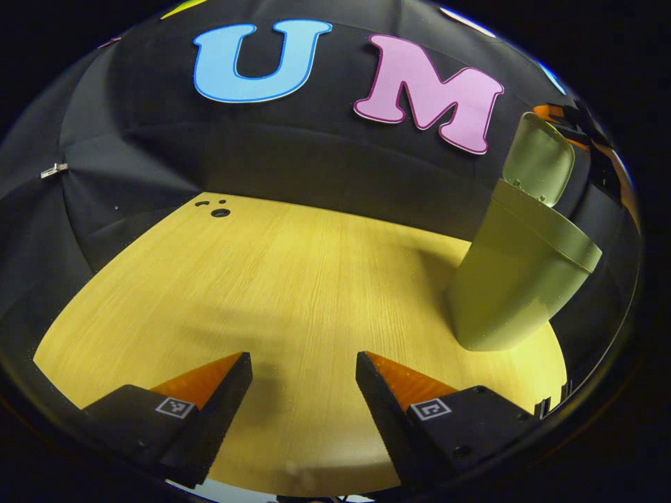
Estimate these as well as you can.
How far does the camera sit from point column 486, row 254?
30.9 cm
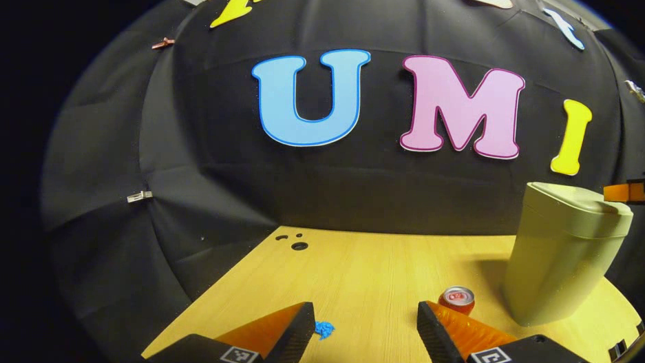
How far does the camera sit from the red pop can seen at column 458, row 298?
24.1 cm
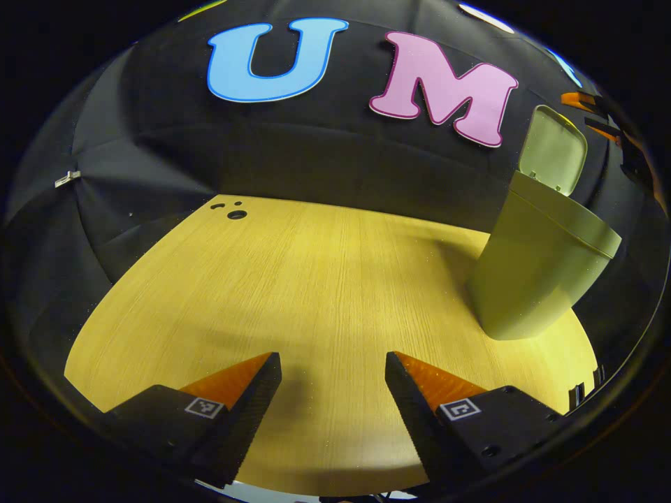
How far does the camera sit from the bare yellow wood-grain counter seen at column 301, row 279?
37.9 cm
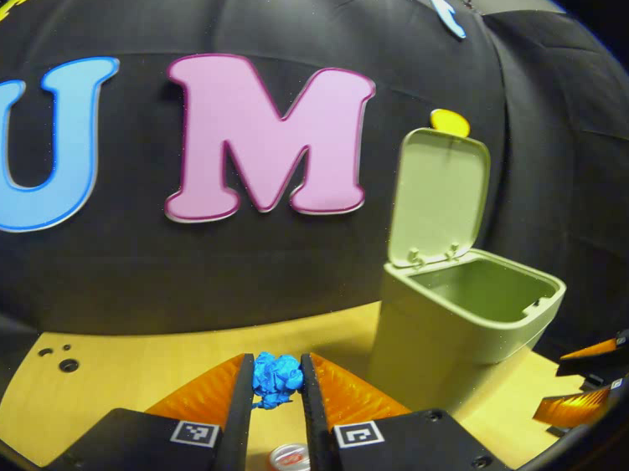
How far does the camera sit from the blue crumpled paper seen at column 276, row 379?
10.7 cm
